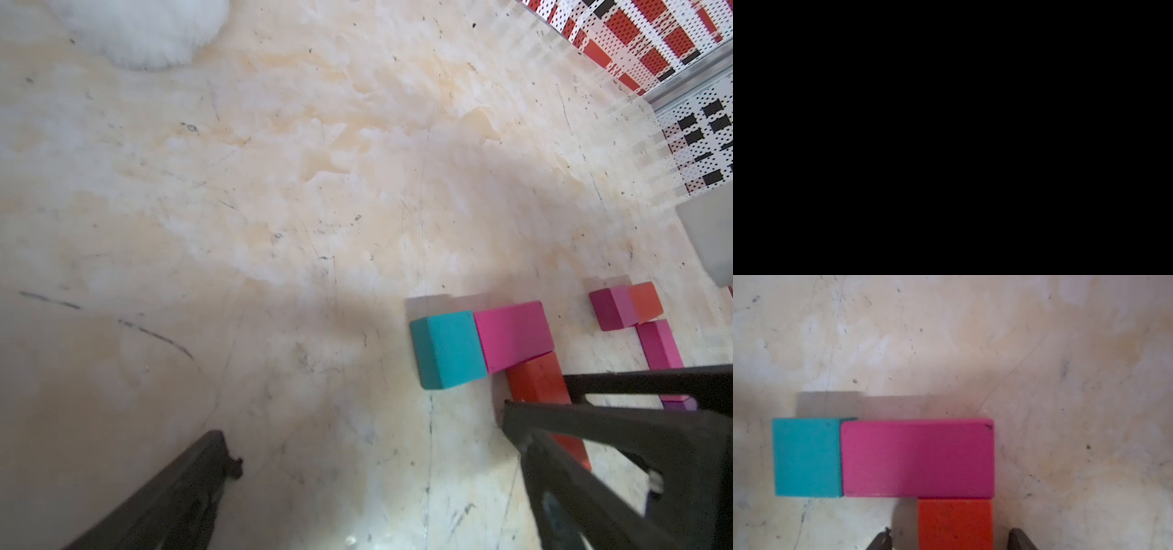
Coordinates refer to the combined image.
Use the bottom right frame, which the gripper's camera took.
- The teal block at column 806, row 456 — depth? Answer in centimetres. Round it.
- 8 centimeters
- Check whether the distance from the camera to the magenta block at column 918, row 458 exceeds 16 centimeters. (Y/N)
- N
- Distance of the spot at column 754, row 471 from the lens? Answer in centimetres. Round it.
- 10 centimeters
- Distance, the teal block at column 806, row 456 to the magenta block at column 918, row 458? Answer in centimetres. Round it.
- 5 centimeters
